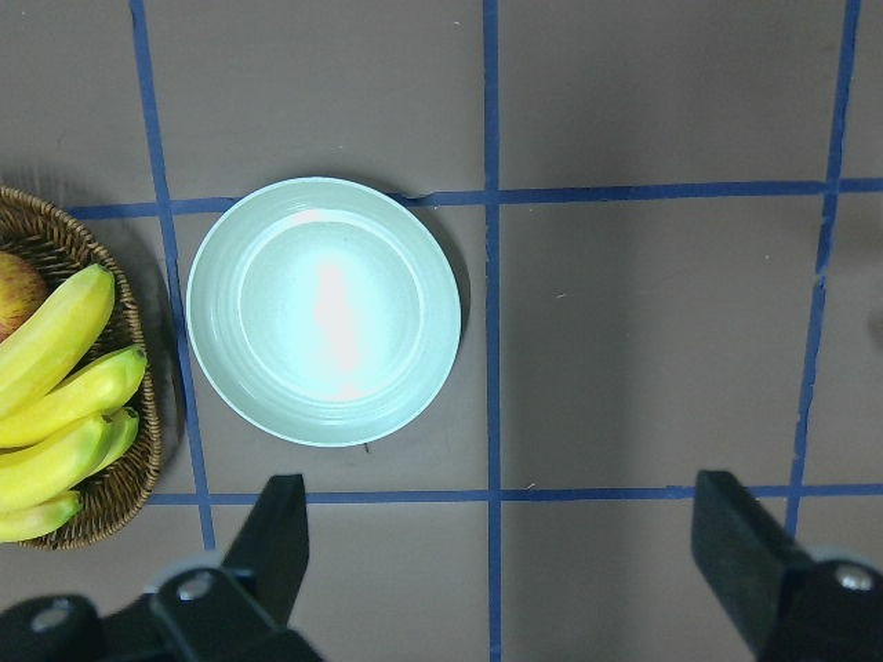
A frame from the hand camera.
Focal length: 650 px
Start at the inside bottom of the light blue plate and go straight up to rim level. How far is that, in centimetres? 1.8
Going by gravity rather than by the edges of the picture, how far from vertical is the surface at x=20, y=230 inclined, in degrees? 55
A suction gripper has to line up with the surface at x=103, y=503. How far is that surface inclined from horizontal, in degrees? 35
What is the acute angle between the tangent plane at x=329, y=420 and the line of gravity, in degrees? 59
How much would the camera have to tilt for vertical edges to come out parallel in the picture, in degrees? 75
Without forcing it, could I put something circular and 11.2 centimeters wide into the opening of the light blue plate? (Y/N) Y
